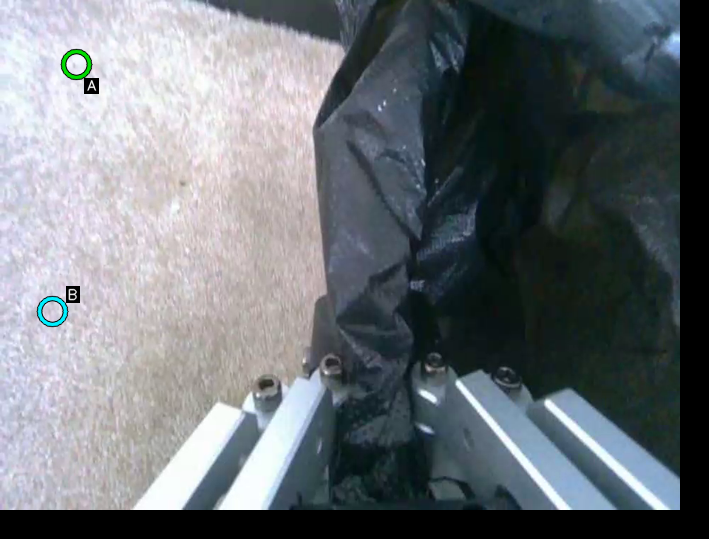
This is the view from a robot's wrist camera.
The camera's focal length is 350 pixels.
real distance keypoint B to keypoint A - 0.213 m
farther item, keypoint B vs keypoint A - keypoint A
